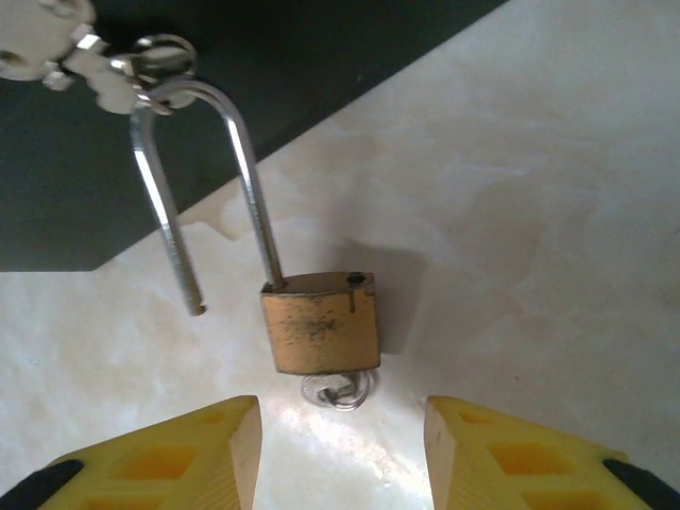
- Is it the small silvery clasp at pixel (107, 69) or the padlock at pixel (320, 333) that's farther from the camera?
= padlock
- Is the key at pixel (338, 392) less than 10in from the camera?
= Yes.
- Between point (84, 164) and point (101, 326), which is nearer the lens?
= point (84, 164)
